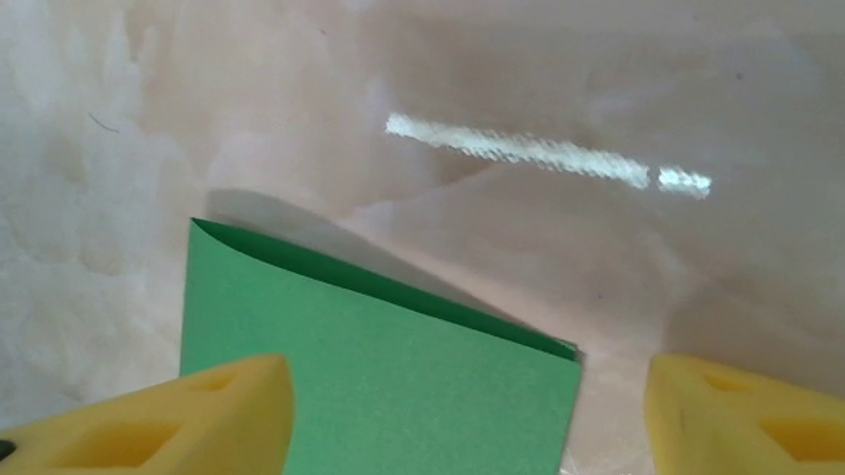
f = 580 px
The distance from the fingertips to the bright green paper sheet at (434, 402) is 1.1in.
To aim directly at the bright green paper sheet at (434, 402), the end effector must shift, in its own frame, down.
